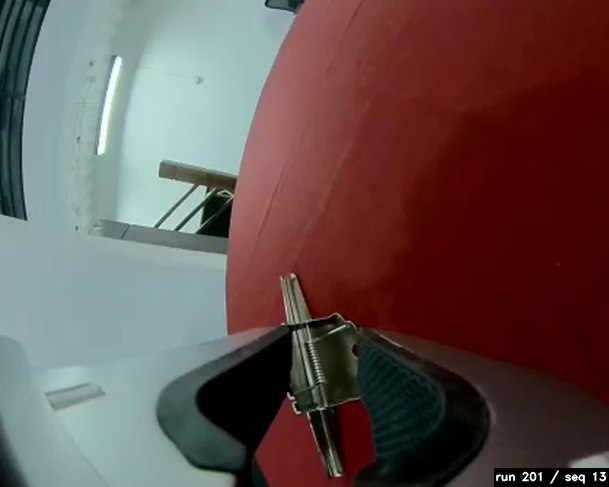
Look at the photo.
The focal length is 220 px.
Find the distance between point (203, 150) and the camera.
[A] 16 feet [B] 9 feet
[B] 9 feet
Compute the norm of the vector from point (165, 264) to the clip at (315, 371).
3 feet
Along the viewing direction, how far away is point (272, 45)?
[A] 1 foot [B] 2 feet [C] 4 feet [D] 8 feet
[D] 8 feet
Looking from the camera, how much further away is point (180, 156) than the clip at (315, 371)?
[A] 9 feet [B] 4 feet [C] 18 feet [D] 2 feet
[A] 9 feet
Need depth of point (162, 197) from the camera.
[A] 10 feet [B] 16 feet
[A] 10 feet
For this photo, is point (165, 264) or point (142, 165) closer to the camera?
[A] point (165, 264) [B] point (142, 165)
[A] point (165, 264)
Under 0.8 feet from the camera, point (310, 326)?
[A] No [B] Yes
[B] Yes
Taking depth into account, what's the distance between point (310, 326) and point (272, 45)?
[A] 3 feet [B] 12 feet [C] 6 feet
[B] 12 feet
